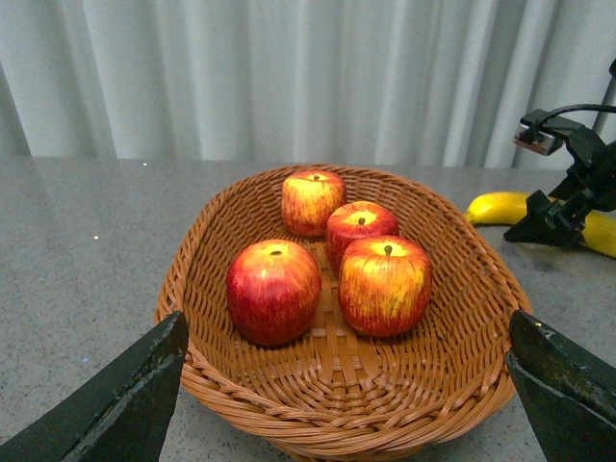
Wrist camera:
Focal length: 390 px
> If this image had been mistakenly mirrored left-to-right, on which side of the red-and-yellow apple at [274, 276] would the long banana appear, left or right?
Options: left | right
left
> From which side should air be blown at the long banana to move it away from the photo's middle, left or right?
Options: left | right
left
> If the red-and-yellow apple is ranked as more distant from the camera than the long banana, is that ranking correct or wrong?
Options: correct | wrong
wrong
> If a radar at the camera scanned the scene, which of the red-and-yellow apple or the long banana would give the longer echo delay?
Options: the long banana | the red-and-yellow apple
the long banana
